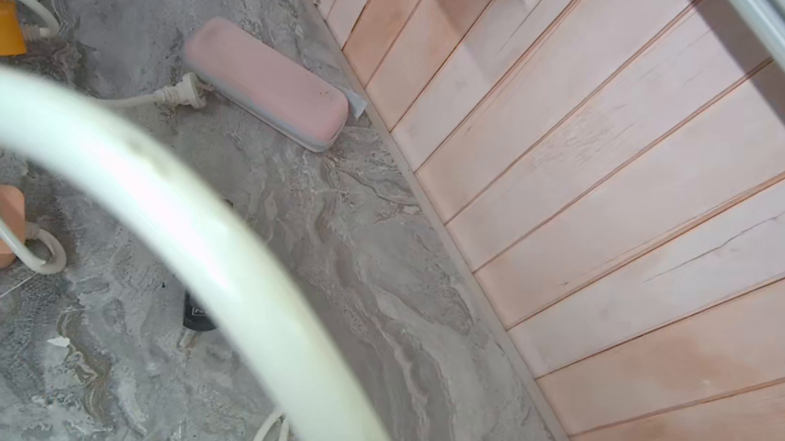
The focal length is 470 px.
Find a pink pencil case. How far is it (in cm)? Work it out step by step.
Location: (280, 93)
Opposite edges: (248, 110), (283, 55)
Apparent span = √((283 − 248)² + (110 − 55)²) = 65 px
Actual span ≈ 7.1 cm
Depth = focal length × actual span / apparent span = 470 × 7.1 / 65 = 51.3 cm
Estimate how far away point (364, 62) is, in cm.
64.4
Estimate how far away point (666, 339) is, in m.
0.46
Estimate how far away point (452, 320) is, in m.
0.52
